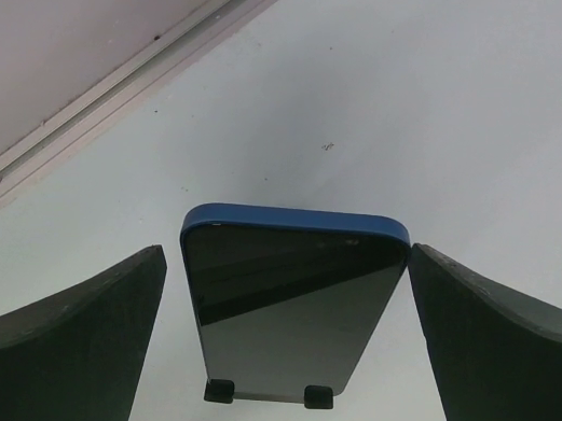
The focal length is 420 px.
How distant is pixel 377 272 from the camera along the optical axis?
0.444ft

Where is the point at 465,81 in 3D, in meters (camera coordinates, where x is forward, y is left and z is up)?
(0.297, -0.133, 0.094)

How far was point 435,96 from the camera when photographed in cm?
29.7

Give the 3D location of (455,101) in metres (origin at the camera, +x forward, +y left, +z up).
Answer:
(0.297, -0.126, 0.079)

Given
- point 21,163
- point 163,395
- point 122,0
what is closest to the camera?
point 122,0

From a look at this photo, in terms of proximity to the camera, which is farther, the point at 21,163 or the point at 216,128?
the point at 21,163

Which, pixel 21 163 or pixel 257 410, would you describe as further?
pixel 21 163

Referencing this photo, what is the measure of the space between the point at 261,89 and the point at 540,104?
203 millimetres

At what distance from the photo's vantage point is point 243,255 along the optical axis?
0.133m

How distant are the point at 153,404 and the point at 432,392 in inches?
7.65

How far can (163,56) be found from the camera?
12.51 inches

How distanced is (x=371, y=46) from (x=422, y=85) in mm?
46

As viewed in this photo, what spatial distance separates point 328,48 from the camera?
0.297 m

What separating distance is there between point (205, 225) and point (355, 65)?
8.63 inches

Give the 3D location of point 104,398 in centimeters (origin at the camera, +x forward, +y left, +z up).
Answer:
(10.5, 4.3, -4.6)

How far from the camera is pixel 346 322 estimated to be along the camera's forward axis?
16.1cm

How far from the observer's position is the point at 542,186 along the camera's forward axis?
0.975 feet

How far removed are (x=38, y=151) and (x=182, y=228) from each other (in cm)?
25.7

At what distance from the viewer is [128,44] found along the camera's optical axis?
0.314 m

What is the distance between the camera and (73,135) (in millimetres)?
314

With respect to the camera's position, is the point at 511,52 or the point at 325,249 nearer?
the point at 325,249

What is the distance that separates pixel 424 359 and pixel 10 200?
311mm

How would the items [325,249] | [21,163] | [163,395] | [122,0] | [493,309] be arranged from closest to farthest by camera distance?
[493,309] < [325,249] < [122,0] < [163,395] < [21,163]
